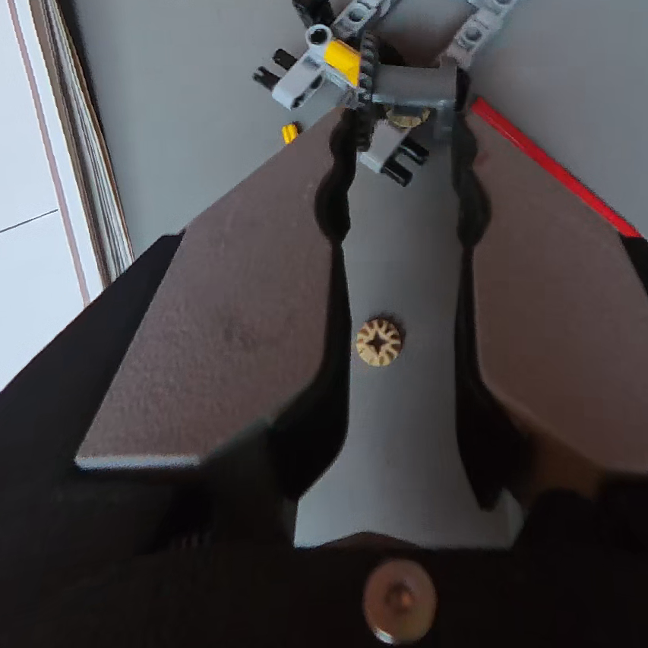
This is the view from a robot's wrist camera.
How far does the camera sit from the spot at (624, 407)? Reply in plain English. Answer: From the look of it, the spot at (624, 407) is 2.7 inches from the camera.
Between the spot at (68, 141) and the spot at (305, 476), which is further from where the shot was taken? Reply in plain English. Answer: Depth comparison of the spot at (305, 476) and the spot at (68, 141): the farther is the spot at (68, 141).
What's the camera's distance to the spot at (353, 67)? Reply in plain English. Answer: The distance between the lens and the spot at (353, 67) is 6.3 inches.
